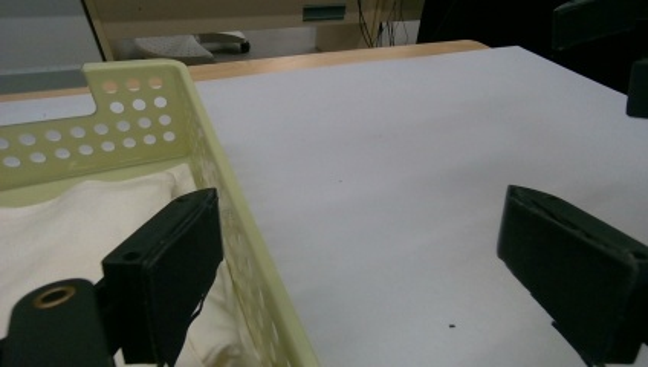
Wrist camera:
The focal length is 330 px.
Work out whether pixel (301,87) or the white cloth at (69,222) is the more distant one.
Pixel (301,87)

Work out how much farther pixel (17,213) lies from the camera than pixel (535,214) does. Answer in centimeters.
Roughly 13.5cm

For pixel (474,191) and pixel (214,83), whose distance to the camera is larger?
Pixel (214,83)

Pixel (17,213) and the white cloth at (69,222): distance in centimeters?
Roughly 4.5cm

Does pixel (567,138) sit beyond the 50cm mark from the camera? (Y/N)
N

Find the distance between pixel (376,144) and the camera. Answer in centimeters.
Roughly 33.6cm

